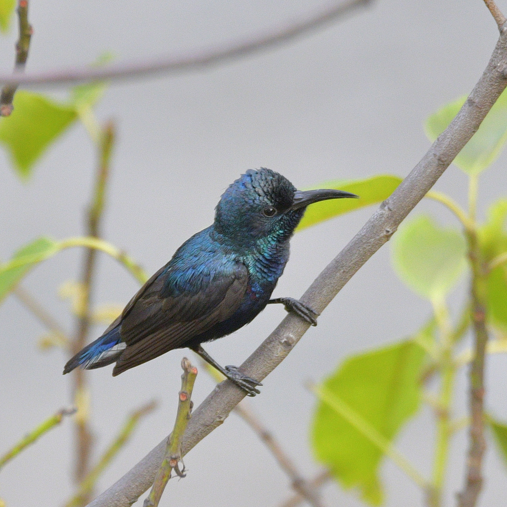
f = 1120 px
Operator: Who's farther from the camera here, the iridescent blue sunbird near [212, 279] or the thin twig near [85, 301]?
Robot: thin twig
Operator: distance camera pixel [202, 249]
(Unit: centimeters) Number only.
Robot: 31.8
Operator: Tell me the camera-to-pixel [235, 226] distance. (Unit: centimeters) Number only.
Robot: 32.2
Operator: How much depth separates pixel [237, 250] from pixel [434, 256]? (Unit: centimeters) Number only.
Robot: 8.8
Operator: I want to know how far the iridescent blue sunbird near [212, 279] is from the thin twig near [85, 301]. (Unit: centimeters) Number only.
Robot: 10.6
